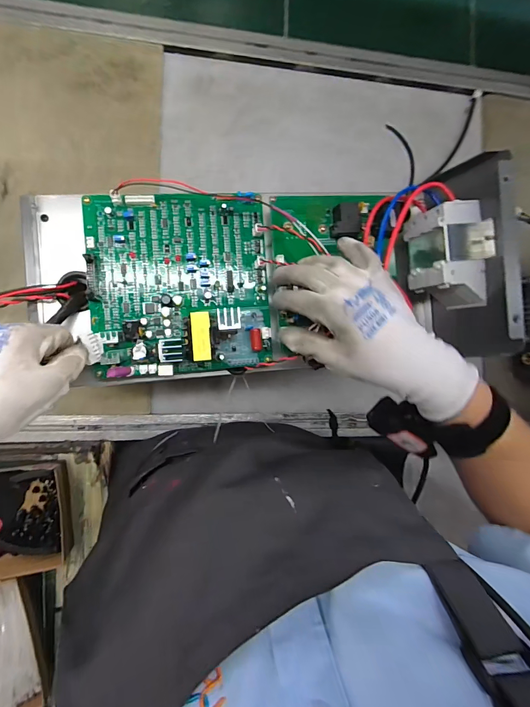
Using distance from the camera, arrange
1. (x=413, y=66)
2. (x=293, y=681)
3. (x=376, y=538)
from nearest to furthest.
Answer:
1. (x=293, y=681)
2. (x=376, y=538)
3. (x=413, y=66)

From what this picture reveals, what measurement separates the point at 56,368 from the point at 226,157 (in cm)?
45.9

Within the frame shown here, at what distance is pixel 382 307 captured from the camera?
283 mm

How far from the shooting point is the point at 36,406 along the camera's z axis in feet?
0.738

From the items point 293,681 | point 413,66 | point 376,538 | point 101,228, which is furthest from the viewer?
point 413,66

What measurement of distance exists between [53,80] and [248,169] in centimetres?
33.0

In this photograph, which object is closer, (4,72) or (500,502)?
(500,502)

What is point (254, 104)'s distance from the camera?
0.534 m

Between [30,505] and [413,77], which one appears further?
[413,77]

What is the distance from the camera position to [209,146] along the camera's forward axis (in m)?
0.533

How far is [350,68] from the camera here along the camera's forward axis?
1.949 feet

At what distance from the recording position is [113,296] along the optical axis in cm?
32.2

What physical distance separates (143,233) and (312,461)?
0.266 meters

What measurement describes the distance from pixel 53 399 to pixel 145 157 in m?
0.449

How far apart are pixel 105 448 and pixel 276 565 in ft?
1.330

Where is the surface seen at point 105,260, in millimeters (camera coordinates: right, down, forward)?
(-158, -93, 318)

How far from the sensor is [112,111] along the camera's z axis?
0.505 metres

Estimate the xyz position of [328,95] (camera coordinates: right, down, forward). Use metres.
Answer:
(0.107, -0.448, 0.573)

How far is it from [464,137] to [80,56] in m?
0.670

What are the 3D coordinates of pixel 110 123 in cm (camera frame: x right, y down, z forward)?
(-24.9, -36.9, 50.4)

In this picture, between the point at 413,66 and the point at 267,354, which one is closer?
the point at 267,354

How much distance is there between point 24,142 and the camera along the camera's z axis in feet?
1.556

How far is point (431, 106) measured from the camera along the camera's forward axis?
643 mm
